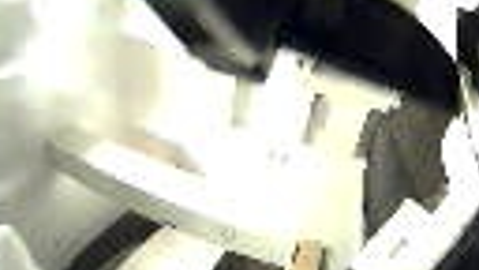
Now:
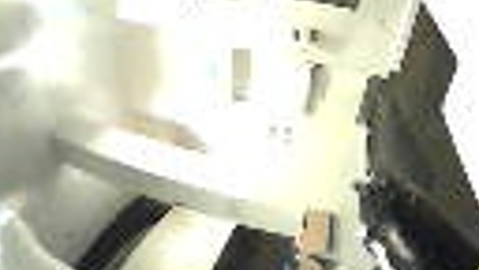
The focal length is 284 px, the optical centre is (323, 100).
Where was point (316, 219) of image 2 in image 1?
[308, 251]
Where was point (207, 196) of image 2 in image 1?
[199, 219]
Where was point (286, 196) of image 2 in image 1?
[279, 225]
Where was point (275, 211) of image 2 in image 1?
[266, 239]
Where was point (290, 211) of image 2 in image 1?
[282, 241]
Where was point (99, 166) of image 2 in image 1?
[93, 178]
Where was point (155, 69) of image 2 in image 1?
[156, 87]
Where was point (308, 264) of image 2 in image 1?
out of view
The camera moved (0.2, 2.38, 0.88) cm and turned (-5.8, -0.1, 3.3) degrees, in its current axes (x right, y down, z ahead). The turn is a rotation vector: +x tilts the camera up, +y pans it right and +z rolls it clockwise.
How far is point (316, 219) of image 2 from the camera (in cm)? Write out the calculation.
Same point in image 1: (308, 251)
Lens distortion: too large to triangulate
Estimated depth ≈ 245.2 cm
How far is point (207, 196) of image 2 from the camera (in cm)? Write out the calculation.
Same point in image 1: (199, 219)
Lens distortion: too large to triangulate
Estimated depth ≈ 271.7 cm
